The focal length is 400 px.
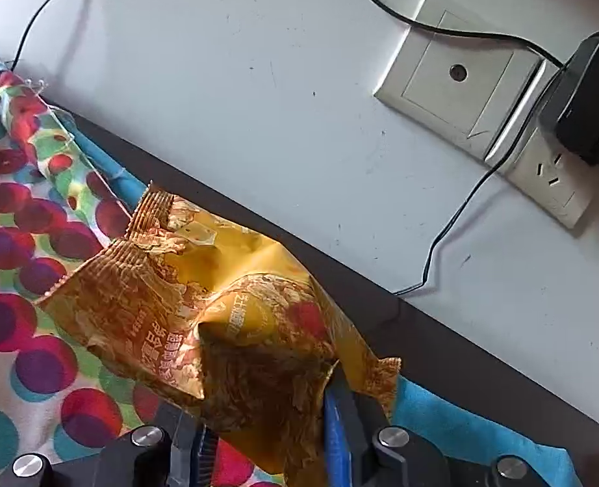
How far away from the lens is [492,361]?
11.33 inches

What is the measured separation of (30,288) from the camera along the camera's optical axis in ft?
0.517

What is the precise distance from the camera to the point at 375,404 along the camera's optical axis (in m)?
0.092

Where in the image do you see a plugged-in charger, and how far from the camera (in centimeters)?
(590,91), 16.1 centimeters

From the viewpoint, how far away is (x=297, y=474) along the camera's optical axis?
9.3 cm

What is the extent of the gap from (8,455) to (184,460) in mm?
89

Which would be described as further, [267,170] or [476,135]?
[267,170]

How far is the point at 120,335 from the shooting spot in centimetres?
7.4

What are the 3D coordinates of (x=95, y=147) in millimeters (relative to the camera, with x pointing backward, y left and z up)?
(-248, 141, 69)

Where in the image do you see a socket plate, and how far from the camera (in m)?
(467,96), 0.226 m

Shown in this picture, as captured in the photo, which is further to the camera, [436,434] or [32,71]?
[32,71]

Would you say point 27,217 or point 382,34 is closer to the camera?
point 27,217

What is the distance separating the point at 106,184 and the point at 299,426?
0.612 feet

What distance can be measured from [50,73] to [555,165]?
0.434 meters

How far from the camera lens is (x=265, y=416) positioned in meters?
0.094

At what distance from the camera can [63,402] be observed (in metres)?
0.126

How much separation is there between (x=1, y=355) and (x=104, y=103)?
0.833ft

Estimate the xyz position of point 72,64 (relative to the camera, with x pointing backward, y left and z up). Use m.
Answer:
(-0.301, 0.206, 0.169)

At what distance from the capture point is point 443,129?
241 mm

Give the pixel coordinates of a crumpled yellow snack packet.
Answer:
(206, 311)
